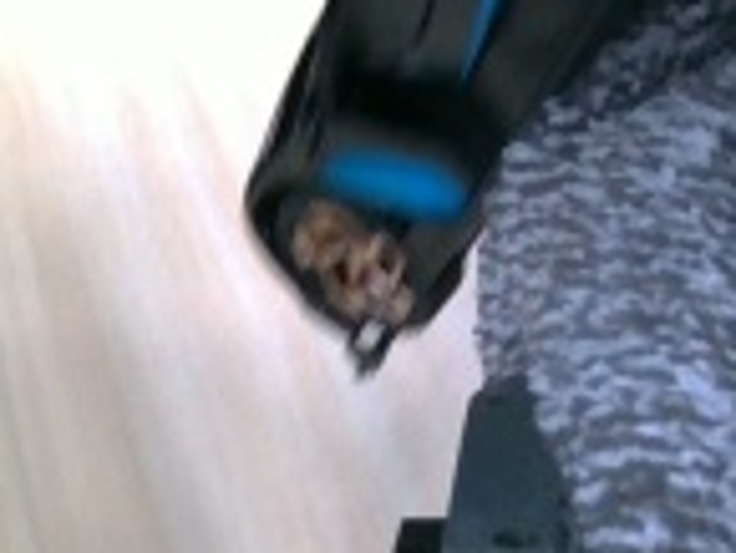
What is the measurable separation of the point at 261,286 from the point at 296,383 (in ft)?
0.091

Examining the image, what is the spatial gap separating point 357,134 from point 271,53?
0.582ft

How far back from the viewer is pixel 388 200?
0.394ft

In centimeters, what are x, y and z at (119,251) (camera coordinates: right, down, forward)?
(-5.3, -0.5, 25.9)

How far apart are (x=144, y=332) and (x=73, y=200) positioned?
4.9 cm

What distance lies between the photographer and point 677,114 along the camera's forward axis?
0.086 m

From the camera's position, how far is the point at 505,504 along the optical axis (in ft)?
0.235

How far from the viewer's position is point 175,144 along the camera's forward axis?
27.6cm

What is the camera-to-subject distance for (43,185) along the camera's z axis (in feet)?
0.921

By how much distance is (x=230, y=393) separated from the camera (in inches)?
8.80

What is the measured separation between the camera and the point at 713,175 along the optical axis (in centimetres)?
8.3

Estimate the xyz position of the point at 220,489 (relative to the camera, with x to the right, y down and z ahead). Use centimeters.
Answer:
(-2.7, 4.0, 21.0)

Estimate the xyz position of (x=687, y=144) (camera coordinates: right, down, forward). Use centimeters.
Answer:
(2.5, -1.0, 8.4)

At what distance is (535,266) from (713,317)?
0.047 ft

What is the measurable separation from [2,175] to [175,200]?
50 millimetres

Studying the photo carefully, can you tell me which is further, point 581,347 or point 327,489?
point 327,489

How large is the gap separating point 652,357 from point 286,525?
13.4 centimetres

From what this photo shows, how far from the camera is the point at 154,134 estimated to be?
28.1 centimetres

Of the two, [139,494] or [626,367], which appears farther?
[139,494]

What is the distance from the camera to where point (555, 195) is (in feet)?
0.284
